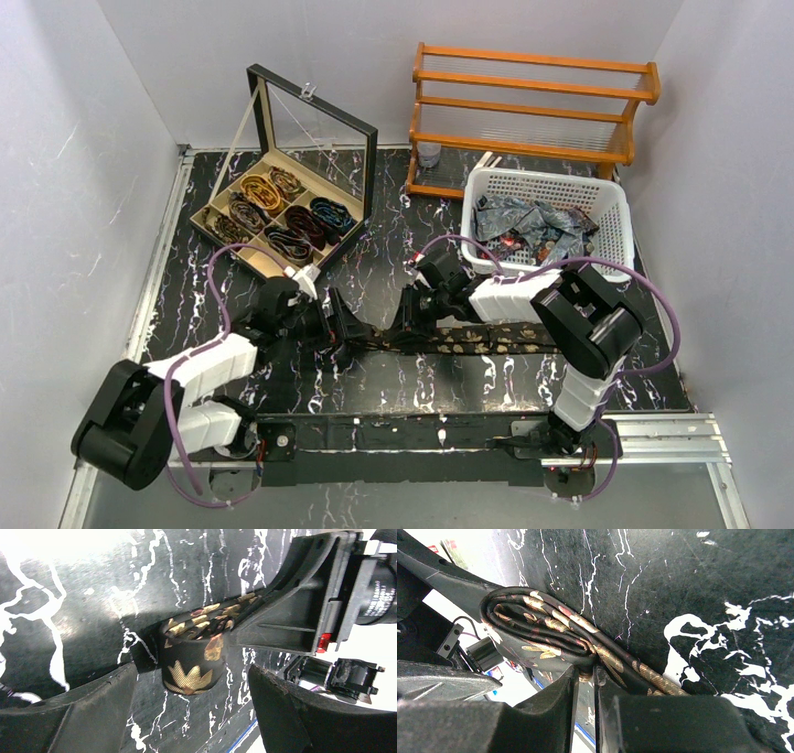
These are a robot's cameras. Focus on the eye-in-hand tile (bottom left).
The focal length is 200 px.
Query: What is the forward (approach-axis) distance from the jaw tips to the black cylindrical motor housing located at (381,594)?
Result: About 2.1 inches.
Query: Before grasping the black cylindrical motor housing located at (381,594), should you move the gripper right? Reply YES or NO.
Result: YES.
